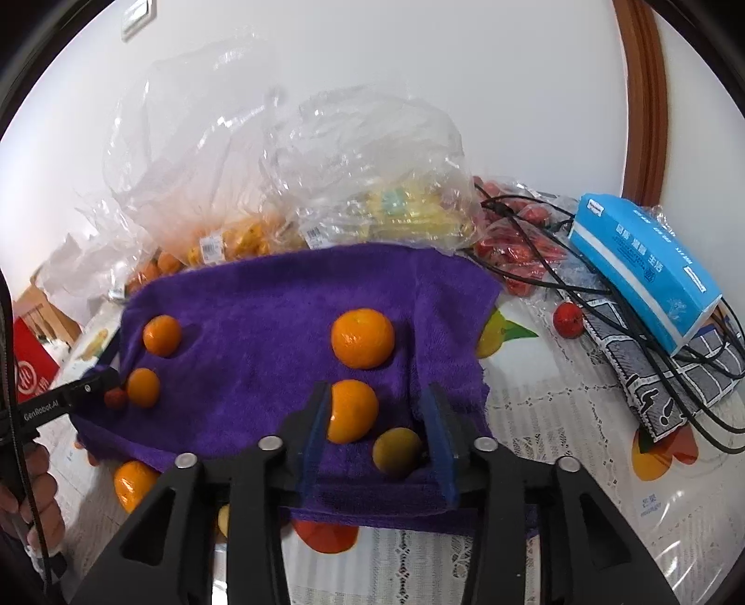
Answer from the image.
Q1. Which has the narrower real-world width, the yellow-green fruit seen at (398, 452) or the bigger orange seen at (362, 337)?
Options: the yellow-green fruit | the bigger orange
A1. the yellow-green fruit

Q2. Starting at the yellow-green fruit seen at (398, 452) in the picture, would you move down or up to reach the loose red fruit seen at (568, 319)?
Options: down | up
A2. up

Q3. Does the towel seen at (261, 298) need to move down or up in the image so that it reaches the yellow-green fruit seen at (398, 452)?
Options: down | up
A3. down

Q4. in the photo, does the yellow-green fruit seen at (398, 452) have to go down or up to get to the bigger orange seen at (362, 337)?
Options: down | up
A4. up

